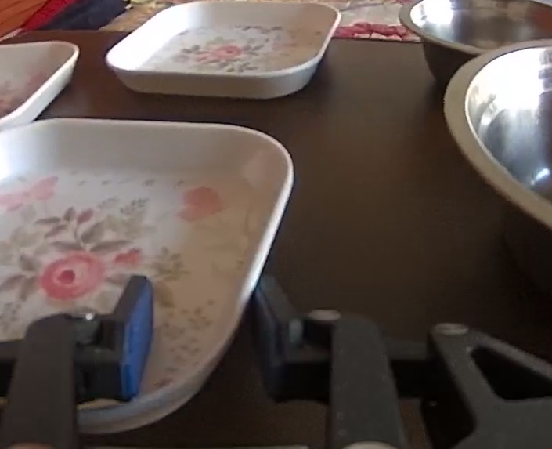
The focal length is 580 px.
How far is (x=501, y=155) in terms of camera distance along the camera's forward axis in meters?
0.227

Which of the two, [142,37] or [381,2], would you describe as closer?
[142,37]

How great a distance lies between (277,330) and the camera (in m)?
0.105

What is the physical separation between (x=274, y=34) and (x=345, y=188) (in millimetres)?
205

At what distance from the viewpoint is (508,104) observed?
0.765 feet

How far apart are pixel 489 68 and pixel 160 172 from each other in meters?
0.142

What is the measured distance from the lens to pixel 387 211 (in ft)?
0.827

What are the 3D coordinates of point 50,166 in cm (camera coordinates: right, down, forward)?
(-8.2, -2.0, 20.0)

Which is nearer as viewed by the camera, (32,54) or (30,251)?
(30,251)

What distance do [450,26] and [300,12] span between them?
4.95 inches

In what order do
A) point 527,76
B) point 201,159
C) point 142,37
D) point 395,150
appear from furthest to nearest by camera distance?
point 142,37 > point 395,150 > point 527,76 > point 201,159

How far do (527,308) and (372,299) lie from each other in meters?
0.059

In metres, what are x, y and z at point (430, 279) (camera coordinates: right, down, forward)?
(0.059, 0.022, 0.217)

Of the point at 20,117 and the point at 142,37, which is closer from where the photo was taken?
the point at 20,117

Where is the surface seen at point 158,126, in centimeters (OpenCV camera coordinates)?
(-4.0, -3.3, 19.4)

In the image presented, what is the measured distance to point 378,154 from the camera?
0.290 meters

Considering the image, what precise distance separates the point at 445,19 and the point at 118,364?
1.127 feet

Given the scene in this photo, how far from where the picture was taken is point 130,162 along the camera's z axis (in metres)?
0.196

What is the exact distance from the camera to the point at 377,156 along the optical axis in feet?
0.946

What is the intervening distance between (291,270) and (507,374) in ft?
0.478

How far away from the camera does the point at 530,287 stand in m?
0.209

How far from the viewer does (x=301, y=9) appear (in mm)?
432

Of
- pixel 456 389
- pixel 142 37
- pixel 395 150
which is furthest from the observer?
pixel 142 37
